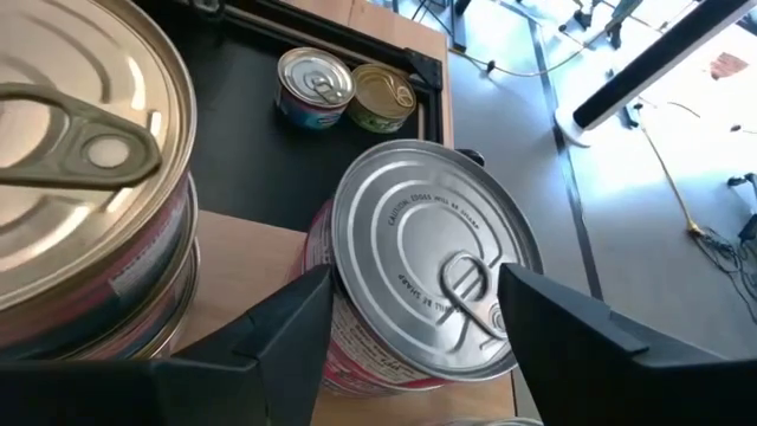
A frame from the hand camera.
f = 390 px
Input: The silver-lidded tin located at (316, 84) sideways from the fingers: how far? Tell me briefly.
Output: Roughly 8.7 centimetres to the left for the silver-lidded tin located at (316, 84).
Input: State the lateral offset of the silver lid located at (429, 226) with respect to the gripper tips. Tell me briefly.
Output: Looks like 0.5 centimetres to the right.
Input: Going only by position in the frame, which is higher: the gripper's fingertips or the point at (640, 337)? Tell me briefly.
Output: The gripper's fingertips are higher in the frame.
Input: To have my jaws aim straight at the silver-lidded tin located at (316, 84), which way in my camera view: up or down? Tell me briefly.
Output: Up from the camera's view.
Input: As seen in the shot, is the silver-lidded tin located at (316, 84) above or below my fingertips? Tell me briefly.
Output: In the shot, the silver-lidded tin located at (316, 84) is above the fingertips.
